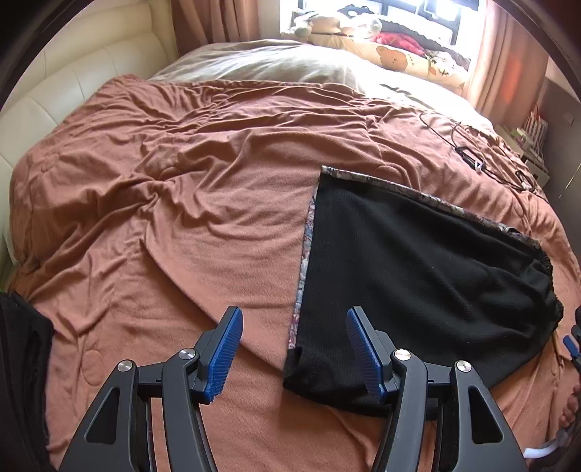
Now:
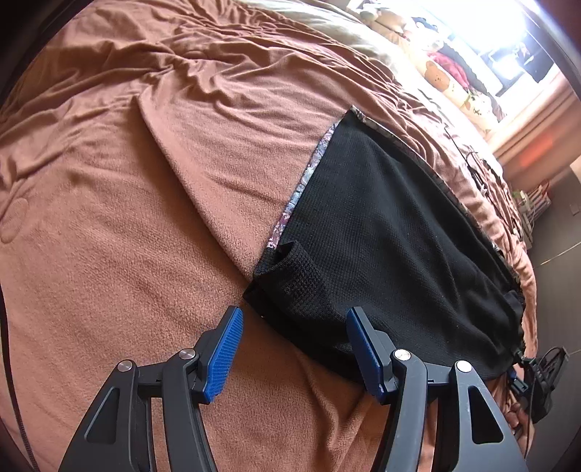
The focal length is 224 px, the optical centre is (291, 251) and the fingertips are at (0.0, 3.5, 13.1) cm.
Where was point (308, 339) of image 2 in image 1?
[333, 400]
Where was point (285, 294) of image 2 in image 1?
[305, 384]
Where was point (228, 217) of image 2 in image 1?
[255, 334]
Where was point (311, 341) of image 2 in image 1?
[335, 401]
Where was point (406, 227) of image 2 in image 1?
[403, 275]
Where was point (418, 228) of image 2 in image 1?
[415, 268]
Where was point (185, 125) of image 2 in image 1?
[194, 259]
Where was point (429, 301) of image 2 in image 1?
[436, 332]
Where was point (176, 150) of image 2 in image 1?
[198, 290]
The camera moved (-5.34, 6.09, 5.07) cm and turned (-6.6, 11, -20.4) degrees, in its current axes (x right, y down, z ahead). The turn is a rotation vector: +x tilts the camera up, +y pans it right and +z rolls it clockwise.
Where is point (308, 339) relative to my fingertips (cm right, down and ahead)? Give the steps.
Match in image 1: (333, 400)
Lens distortion: noticeable, but triangulation still works here
Without the rotation = (333, 400) rotated by (6.6, -11, 20.4) degrees = (242, 364)
Disparity in x = 242 - 308 = -66 px
Pixels from centre = 242 - 291 = -49 px
Depth = (focal length · move right - pixels from centre · move ahead) / disparity = (224 · (-5.34) - (-49) · 5.07) / (-66) = (-1196.16 - (-248.43)) / (-66) = -947.73 / (-66) = 14.4 cm
Right of the camera ≈ 1.2 cm
Down from the camera ≈ 6.0 cm
Offset = (right, down, depth) - fingertips = (1.2, 6.0, 14.4) - (0.0, 3.5, 13.1) = (1.2, 2.5, 1.3) cm
Would the fingertips close on that exact spot? no
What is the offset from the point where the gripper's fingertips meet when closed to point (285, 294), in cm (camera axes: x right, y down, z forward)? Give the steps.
Match in image 1: (305, 384)
Lens distortion: noticeable, but triangulation still works here
Without the rotation = (305, 384) rotated by (6.6, -11, 20.4) degrees = (222, 344)
Disparity in x = 222 - 285 = -63 px
Pixels from centre = 222 - 291 = -69 px
Depth = (focal length · move right - pixels from centre · move ahead) / disparity = (224 · (-5.34) - (-69) · 5.07) / (-63) = (-1196.16 - (-349.83)) / (-63) = -846.33 / (-63) = 13.4 cm
Right of the camera = (x - centre x) · depth / focal length = (285 - 291) · 13.4 / 224 = -0.4 cm
Down from the camera = (y - centre y) · depth / focal length = (294 - 251) · 13.4 / 224 = 2.6 cm
Offset = (right, down, depth) - fingertips = (-0.4, 2.6, 13.4) - (0.0, 3.5, 13.1) = (-0.4, -0.9, 0.3) cm
Would the fingertips close on that exact spot? maybe
